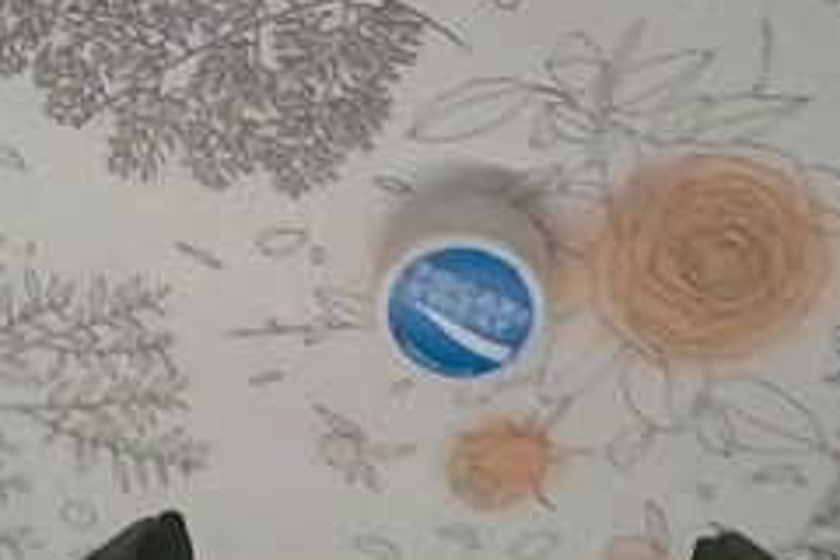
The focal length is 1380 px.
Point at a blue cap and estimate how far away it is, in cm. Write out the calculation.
Pixel: (463, 309)
Edges: (386, 309), (540, 309)
Size in pixels = 540 - 386 = 154 px
Actual size ≈ 2.5 cm
Distance = focal length × actual size / size in pixels = 1380 × 2.5 / 154 = 22.4 cm
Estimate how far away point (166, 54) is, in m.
0.224
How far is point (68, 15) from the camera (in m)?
0.221
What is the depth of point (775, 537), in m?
0.265
